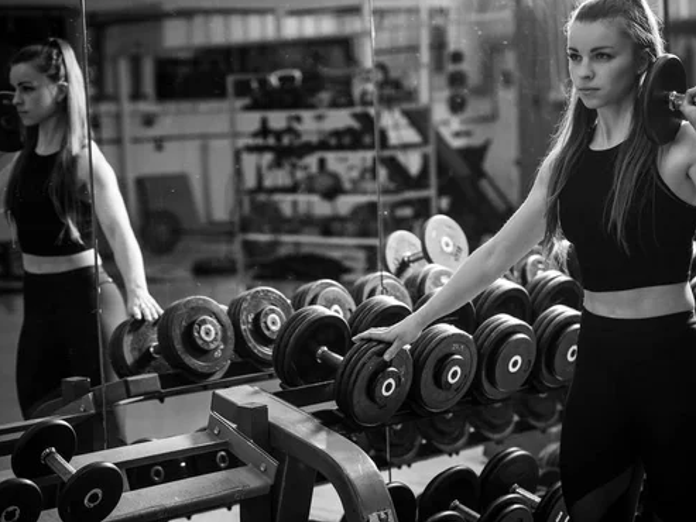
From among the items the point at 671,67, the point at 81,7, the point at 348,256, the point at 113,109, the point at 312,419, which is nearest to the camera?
the point at 671,67

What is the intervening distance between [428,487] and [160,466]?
747 millimetres

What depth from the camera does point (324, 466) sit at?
6.76 ft

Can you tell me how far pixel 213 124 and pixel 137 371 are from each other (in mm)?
3864

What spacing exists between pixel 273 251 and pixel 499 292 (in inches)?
160

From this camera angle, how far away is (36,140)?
277 centimetres

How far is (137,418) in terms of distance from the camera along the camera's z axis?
3134 mm

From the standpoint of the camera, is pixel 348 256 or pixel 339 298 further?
pixel 348 256

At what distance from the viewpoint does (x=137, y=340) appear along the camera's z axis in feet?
9.63

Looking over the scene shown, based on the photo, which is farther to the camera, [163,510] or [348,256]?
[348,256]

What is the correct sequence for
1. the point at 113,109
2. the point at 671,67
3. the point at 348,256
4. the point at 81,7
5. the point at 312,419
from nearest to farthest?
1. the point at 671,67
2. the point at 312,419
3. the point at 81,7
4. the point at 113,109
5. the point at 348,256

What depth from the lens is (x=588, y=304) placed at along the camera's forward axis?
80.7 inches

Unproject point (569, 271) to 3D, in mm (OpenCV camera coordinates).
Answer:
(721, 34, 3230)

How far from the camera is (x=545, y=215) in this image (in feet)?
6.81

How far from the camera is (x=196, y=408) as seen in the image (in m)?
3.56

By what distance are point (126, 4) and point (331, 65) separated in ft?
7.77

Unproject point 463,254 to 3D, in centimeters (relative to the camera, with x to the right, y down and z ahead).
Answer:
(43, -2, 370)

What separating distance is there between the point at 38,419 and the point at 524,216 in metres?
1.40

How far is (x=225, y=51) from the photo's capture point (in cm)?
649

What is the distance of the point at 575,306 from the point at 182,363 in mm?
1211

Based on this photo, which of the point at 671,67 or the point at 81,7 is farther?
the point at 81,7

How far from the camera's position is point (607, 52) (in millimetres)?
1948

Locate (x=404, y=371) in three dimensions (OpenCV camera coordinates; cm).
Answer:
(13, 26, 237)
